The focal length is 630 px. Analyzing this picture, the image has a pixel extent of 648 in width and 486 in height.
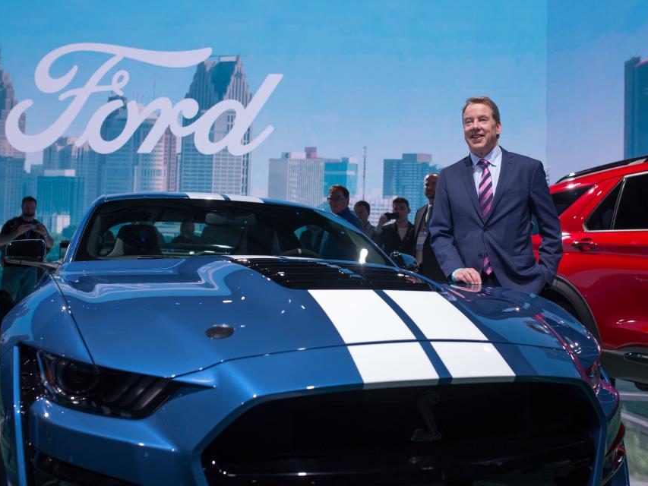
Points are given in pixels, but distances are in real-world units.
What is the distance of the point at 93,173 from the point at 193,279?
467 inches

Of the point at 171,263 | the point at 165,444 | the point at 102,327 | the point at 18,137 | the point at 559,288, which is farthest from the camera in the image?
the point at 18,137

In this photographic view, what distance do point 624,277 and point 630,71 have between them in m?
9.15

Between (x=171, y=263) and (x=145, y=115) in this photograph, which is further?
(x=145, y=115)

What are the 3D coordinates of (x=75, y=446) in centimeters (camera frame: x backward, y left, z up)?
(-117, 46, -37)

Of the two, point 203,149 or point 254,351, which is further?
point 203,149

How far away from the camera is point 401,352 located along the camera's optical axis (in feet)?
4.27

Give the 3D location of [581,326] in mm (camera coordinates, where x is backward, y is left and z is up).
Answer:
(-1811, -744, -243)

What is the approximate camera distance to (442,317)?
1538mm

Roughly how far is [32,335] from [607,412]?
131 cm

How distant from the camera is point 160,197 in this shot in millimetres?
2761

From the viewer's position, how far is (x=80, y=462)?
1.17 m

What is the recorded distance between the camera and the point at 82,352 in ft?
4.14

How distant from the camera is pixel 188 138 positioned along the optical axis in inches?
390

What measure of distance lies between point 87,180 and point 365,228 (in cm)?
695

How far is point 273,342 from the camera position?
4.22 ft

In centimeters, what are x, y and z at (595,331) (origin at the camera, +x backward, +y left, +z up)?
(-345, -149, -49)

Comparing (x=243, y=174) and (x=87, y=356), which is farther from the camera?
(x=243, y=174)

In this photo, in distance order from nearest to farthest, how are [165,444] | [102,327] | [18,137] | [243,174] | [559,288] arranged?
[165,444] < [102,327] < [559,288] < [18,137] < [243,174]

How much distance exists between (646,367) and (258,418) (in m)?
2.60

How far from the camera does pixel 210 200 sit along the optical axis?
2.79 metres

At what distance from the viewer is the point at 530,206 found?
2515 millimetres

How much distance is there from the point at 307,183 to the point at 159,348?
10810 mm
